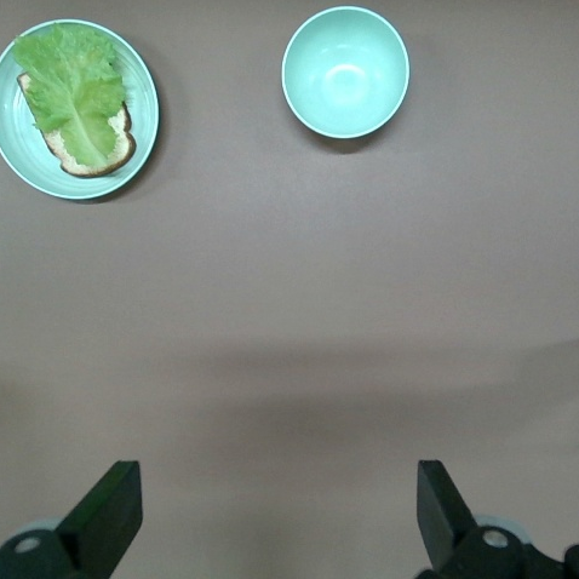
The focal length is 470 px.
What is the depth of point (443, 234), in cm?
56.0
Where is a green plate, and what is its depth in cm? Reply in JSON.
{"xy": [19, 142], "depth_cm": 55.0}
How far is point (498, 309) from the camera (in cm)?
56.9
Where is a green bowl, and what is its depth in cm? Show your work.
Position in the image: (345, 63)
Edges: (282, 72), (408, 72)
Size in pixels = 408 - 282 = 126 px
Real size ~ 13.5 cm
Depth = focal length * real size / size in pixels = 470 * 13.5 / 126 = 50.4 cm
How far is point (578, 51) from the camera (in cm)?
53.0
